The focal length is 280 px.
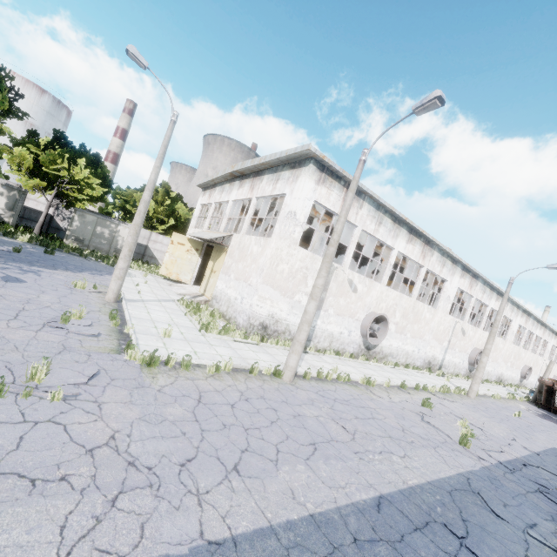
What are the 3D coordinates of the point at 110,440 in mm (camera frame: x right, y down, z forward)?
(-2766, 2680, 4598)

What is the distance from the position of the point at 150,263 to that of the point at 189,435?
30.4 meters

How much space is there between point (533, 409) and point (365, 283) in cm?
2071

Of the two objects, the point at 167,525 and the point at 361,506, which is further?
the point at 361,506

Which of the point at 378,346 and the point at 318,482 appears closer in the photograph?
the point at 318,482

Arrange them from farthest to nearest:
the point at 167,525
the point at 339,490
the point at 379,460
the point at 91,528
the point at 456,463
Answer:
the point at 456,463 → the point at 379,460 → the point at 339,490 → the point at 167,525 → the point at 91,528

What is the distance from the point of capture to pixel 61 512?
328 cm

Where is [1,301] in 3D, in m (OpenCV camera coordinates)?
(-8.44, 0.70, 8.48)

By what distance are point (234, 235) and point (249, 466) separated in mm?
15835

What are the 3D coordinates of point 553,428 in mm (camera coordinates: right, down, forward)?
(18517, 10124, 18781)

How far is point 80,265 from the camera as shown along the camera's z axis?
18.3 meters

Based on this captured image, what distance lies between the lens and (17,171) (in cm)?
2311

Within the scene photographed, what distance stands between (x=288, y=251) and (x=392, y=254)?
8725 mm

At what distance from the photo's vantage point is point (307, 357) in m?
14.8

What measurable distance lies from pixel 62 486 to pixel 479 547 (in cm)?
696

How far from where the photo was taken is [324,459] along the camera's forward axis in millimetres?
6141

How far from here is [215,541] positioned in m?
3.56

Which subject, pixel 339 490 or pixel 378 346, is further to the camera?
pixel 378 346

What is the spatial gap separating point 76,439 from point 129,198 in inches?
1284

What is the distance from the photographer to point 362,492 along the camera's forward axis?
5.51m

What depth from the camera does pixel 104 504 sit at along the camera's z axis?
354 centimetres

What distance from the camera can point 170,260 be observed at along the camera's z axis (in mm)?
24219

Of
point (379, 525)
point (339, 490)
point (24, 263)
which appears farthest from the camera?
point (24, 263)
